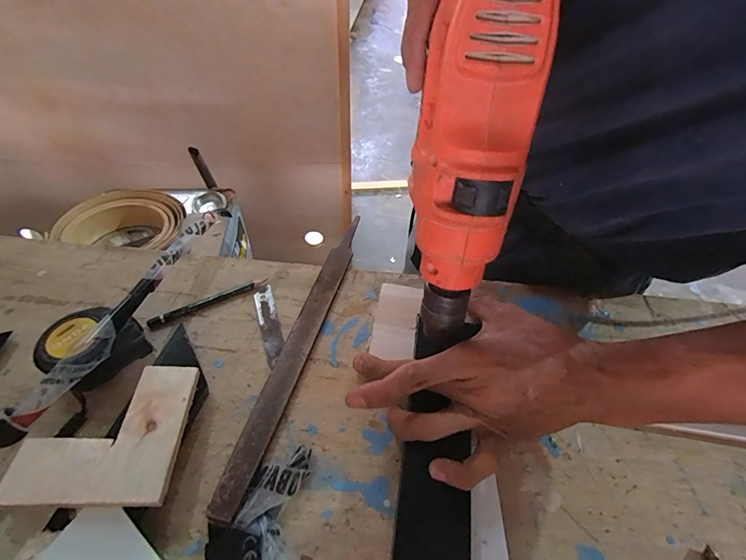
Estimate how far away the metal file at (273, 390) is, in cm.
33.9
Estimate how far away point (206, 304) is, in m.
0.357
